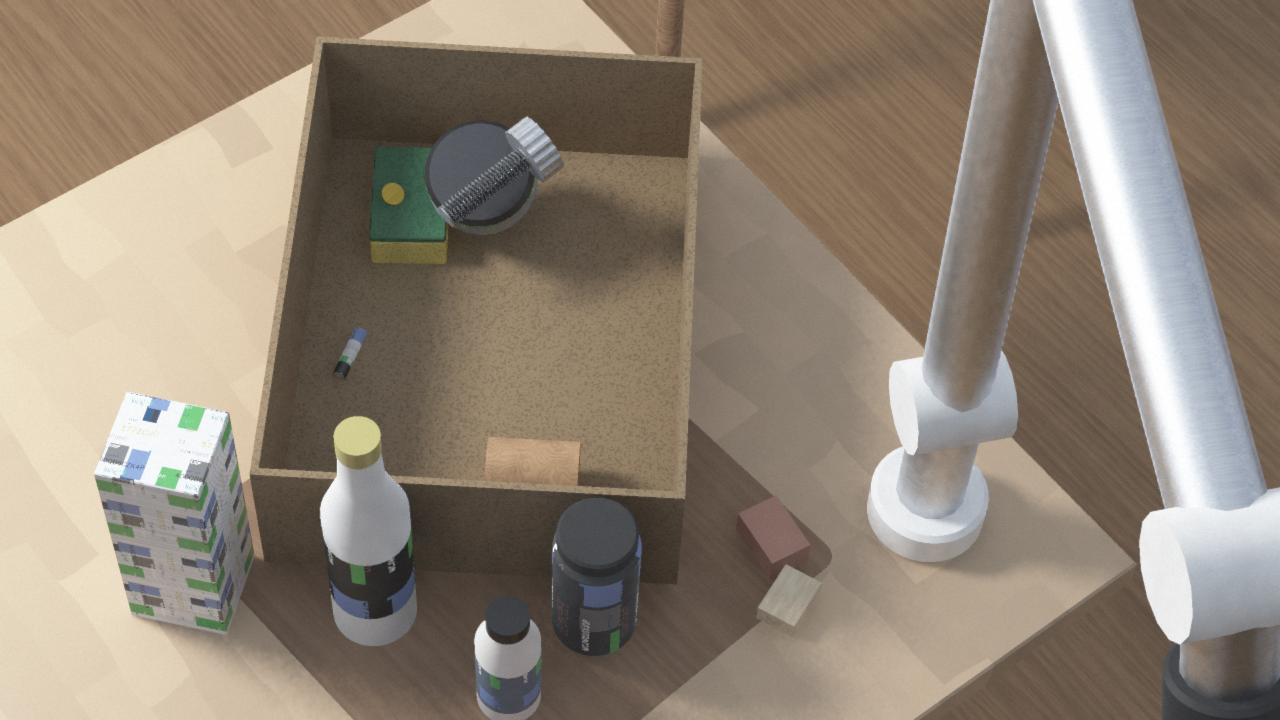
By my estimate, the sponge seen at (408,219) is 6.5 ft from the camera.
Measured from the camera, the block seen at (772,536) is 6.1 ft away.
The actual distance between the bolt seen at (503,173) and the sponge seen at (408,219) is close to 0.3 ft.
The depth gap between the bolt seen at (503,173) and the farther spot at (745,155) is 3.2 ft.
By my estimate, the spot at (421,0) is 9.9 ft from the camera.
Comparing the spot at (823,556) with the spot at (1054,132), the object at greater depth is the spot at (1054,132).
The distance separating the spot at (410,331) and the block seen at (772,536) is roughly 1.1 ft.
